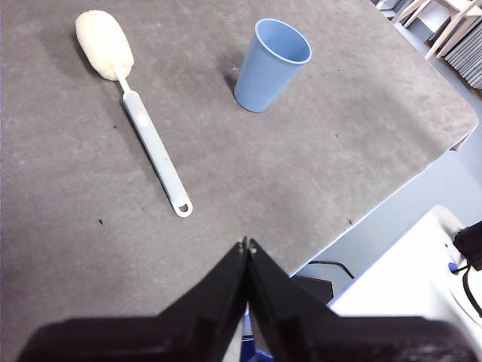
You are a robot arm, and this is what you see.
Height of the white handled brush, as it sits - 5.0cm
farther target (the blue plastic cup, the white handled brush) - The blue plastic cup
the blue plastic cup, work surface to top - 11.7cm
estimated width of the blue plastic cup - 6.7cm
